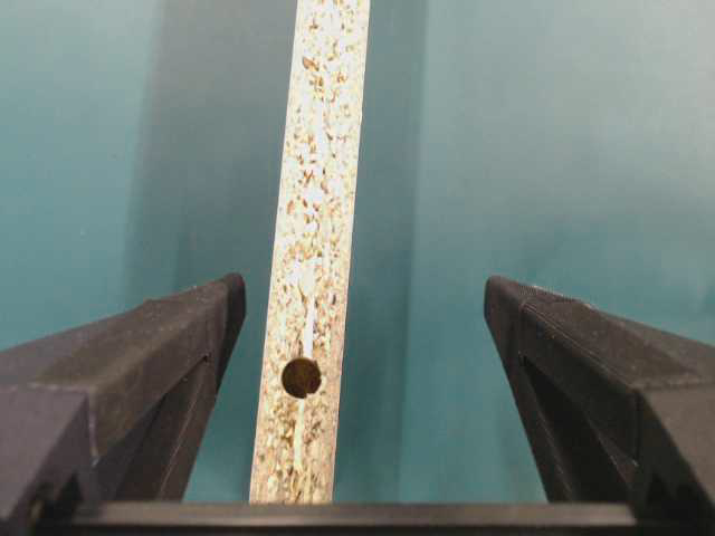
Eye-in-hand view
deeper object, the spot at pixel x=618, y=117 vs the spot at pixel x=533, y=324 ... The spot at pixel x=618, y=117.
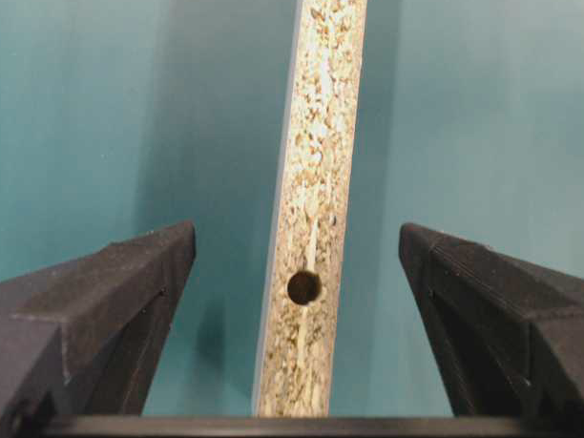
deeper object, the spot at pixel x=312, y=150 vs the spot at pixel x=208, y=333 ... The spot at pixel x=208, y=333.
